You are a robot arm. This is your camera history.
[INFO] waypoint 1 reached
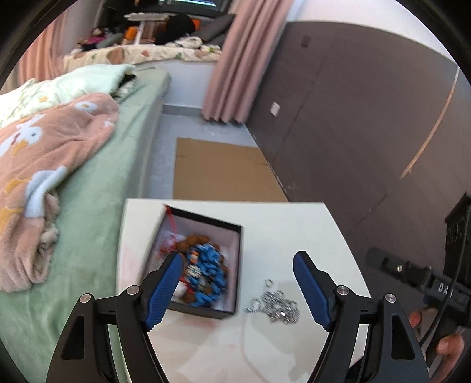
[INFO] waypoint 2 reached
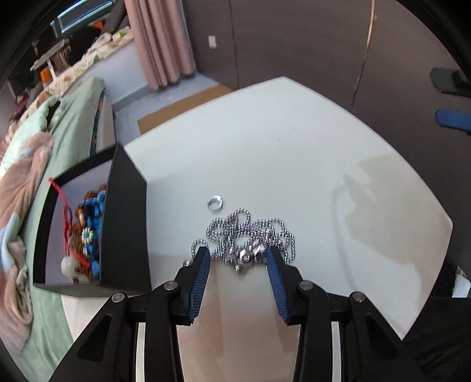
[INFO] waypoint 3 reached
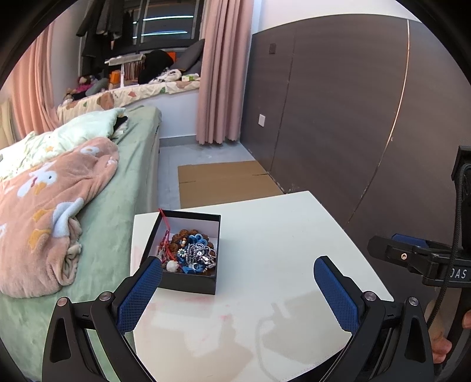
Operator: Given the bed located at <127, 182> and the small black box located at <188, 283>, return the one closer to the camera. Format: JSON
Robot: {"result": "small black box"}
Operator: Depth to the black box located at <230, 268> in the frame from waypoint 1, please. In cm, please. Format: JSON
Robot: {"result_cm": 22.2}
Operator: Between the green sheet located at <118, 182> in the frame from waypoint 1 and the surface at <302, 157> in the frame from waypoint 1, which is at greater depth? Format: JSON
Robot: {"result": "surface at <302, 157> in the frame from waypoint 1"}
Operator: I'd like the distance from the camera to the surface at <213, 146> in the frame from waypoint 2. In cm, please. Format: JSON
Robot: {"result_cm": 18.7}
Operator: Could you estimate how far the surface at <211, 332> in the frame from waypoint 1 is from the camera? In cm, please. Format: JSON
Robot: {"result_cm": 18.2}
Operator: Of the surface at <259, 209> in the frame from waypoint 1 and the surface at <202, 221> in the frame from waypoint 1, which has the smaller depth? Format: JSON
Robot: {"result": "surface at <202, 221> in the frame from waypoint 1"}
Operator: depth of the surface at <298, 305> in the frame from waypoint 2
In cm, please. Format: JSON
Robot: {"result_cm": 6.3}
